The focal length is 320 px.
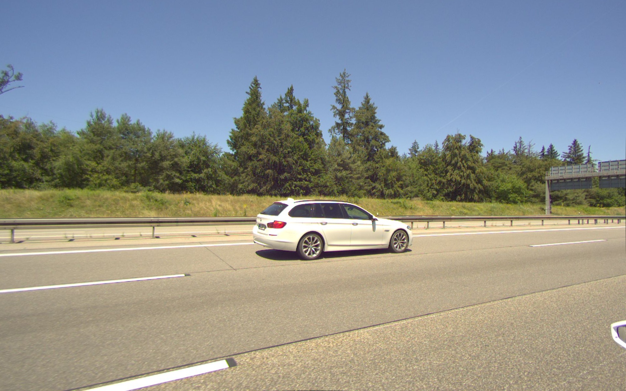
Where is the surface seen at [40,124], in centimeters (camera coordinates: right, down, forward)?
(-4404, -1132, 5147)

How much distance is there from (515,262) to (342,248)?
4.42 meters

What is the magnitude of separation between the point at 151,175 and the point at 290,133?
24.0m

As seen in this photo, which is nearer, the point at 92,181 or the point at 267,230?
the point at 267,230

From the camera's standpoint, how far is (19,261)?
6.68 metres

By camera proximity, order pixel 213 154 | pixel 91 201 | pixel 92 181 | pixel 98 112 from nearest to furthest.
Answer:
pixel 91 201
pixel 92 181
pixel 98 112
pixel 213 154

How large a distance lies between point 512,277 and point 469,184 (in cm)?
7432

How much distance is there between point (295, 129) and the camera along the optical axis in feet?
190

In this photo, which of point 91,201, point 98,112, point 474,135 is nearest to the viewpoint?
point 91,201

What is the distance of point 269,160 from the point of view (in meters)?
51.8

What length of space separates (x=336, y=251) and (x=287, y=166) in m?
44.5

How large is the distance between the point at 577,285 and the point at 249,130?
169 feet

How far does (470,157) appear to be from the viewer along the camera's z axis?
249 ft

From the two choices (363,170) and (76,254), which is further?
(363,170)

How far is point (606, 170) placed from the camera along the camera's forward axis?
55.9m

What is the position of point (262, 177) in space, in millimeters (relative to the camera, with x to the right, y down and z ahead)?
(-8659, -3164, 52638)

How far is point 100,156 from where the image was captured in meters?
45.6

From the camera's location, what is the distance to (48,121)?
5228 cm

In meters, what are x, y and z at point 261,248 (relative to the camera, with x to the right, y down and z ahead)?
(-1.24, 1.13, 7.44)

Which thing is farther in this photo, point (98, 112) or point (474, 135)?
point (474, 135)

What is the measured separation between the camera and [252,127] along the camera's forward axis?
195 ft

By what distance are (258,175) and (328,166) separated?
14701 mm

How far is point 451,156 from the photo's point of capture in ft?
251
